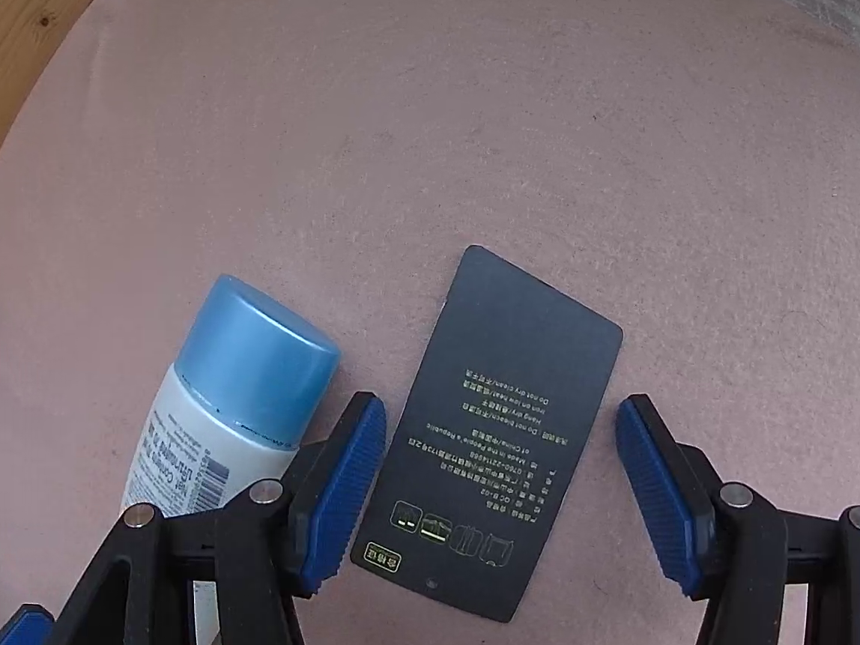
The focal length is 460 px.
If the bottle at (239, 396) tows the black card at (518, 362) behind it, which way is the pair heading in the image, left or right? left
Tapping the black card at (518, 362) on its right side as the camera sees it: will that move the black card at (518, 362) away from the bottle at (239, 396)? no
